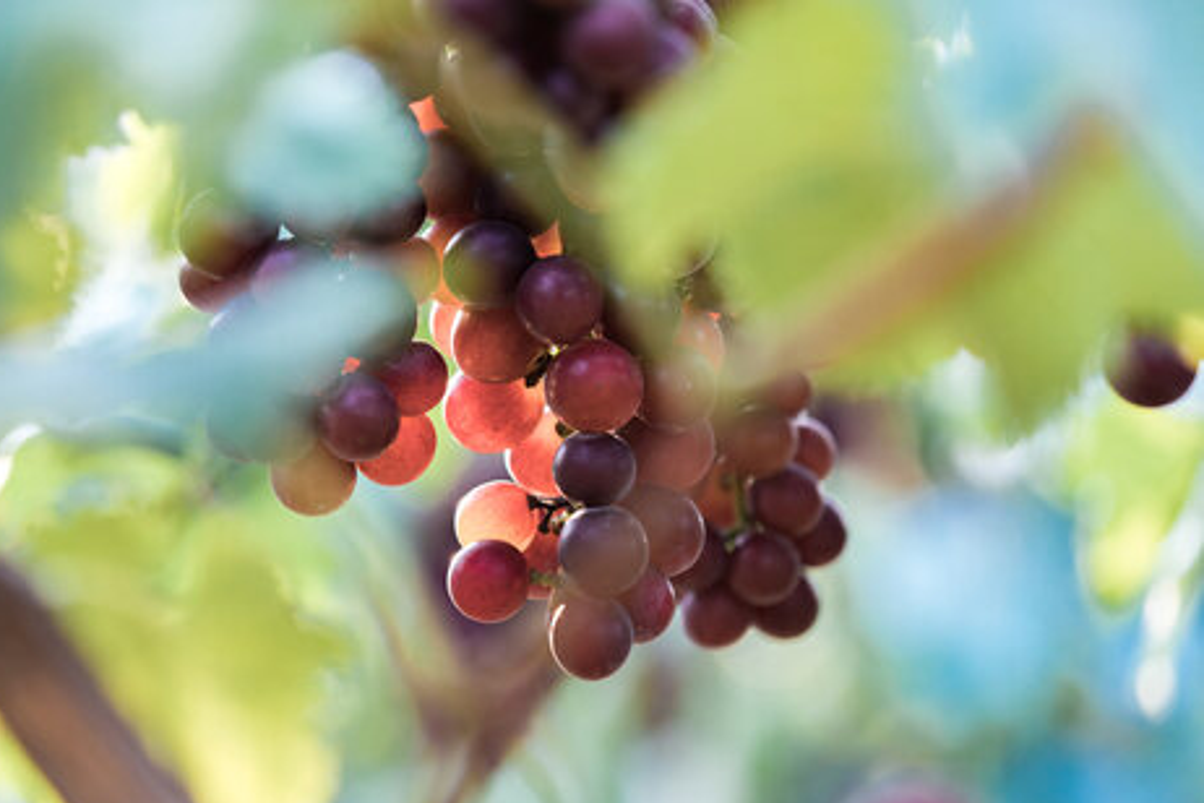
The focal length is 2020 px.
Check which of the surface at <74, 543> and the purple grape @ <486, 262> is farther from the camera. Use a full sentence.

Between the surface at <74, 543> and the purple grape @ <486, 262>, the greater distance from the camera belongs to the surface at <74, 543>.

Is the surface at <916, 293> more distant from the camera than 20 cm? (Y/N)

Y

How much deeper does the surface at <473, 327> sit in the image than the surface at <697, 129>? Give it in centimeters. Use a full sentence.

Measured from the camera, the surface at <473, 327> sits behind the surface at <697, 129> by 12.0 cm.

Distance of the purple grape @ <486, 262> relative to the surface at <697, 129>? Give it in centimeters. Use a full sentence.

Between the surface at <697, 129> and the purple grape @ <486, 262>, the distance is 10.7 cm.

